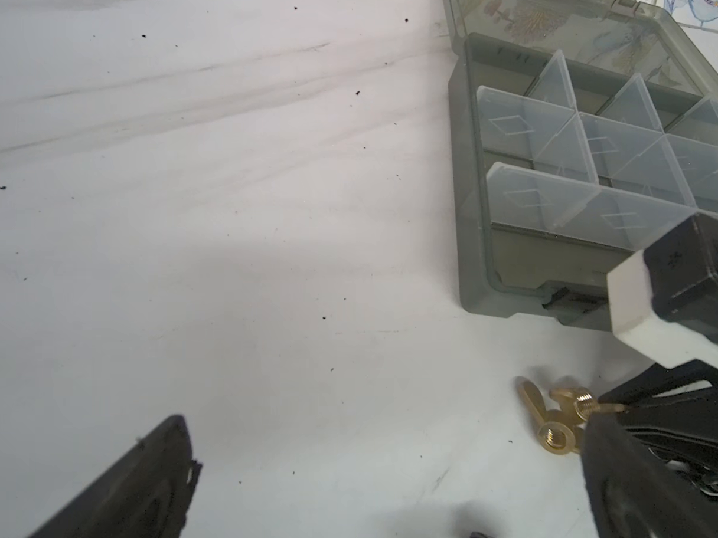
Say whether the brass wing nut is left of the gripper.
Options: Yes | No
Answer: No
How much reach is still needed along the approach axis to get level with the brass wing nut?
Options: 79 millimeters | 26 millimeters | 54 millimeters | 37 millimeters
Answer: 79 millimeters
